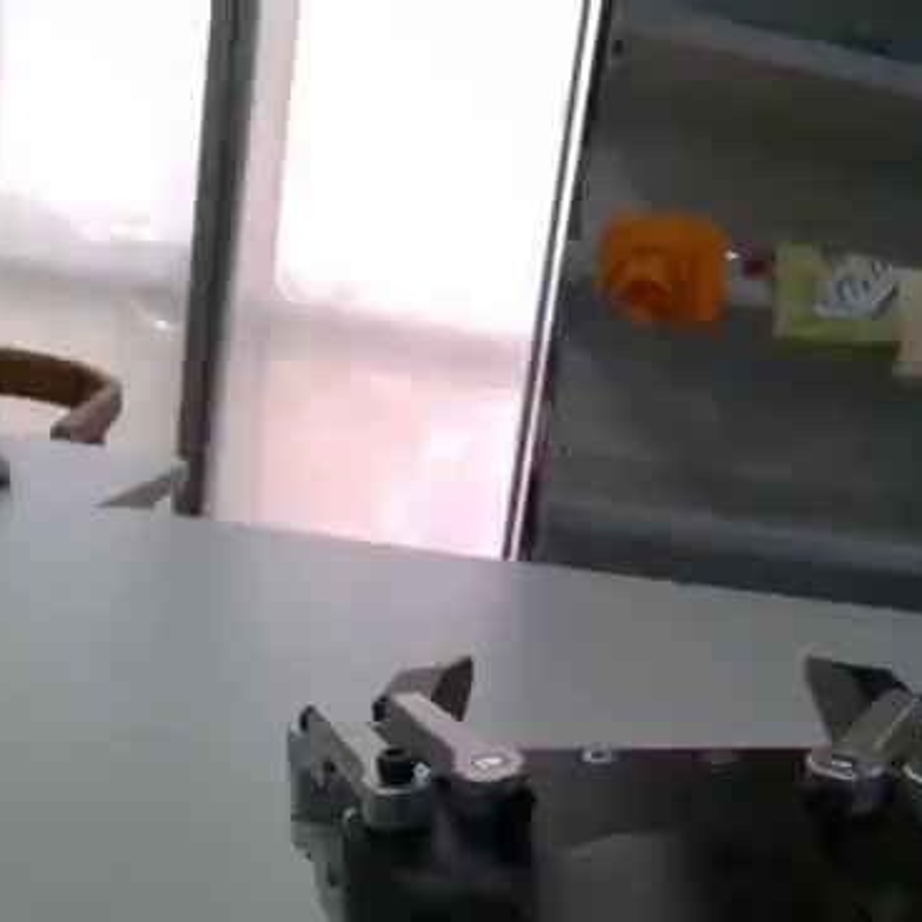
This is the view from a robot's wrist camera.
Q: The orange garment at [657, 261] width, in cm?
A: The orange garment at [657, 261] is approximately 18.7 centimeters in width.
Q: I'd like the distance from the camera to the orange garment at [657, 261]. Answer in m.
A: From the viewpoint of this photo, the orange garment at [657, 261] is 1.140 meters away.
